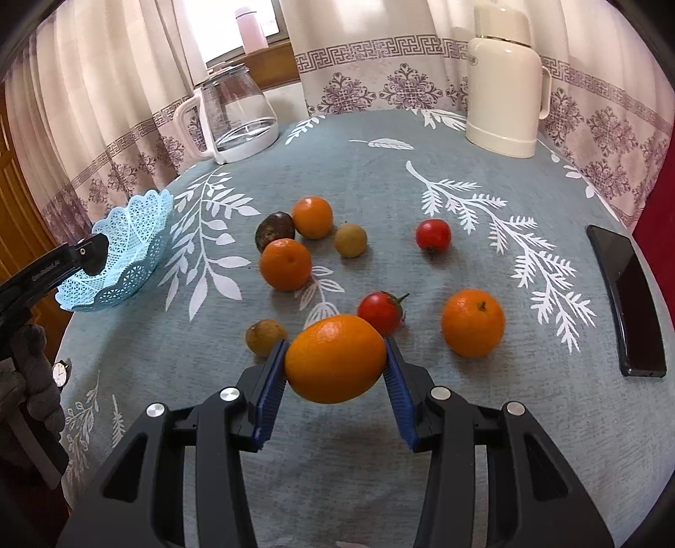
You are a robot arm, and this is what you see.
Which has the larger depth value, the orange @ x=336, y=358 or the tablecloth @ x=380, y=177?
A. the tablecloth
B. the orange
A.
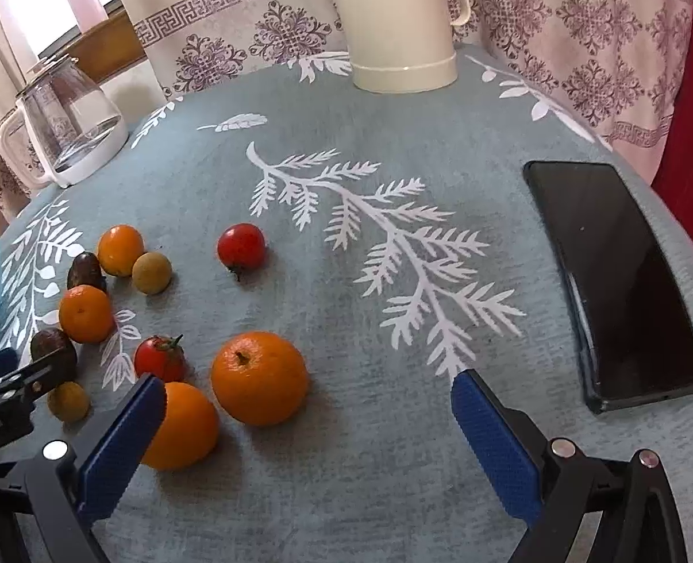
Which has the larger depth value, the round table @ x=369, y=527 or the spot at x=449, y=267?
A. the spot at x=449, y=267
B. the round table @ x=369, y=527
A.
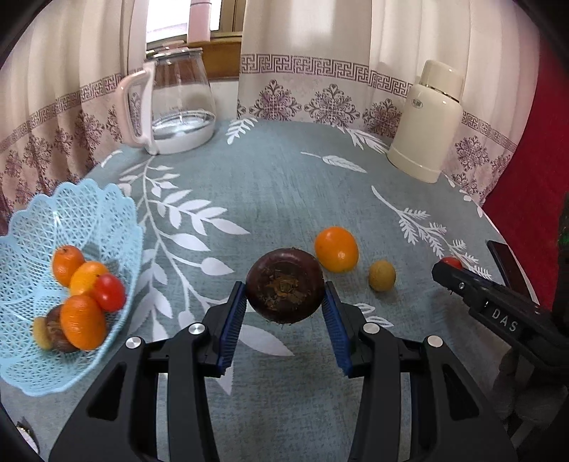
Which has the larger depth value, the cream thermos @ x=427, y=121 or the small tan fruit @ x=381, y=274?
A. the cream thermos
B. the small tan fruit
A.
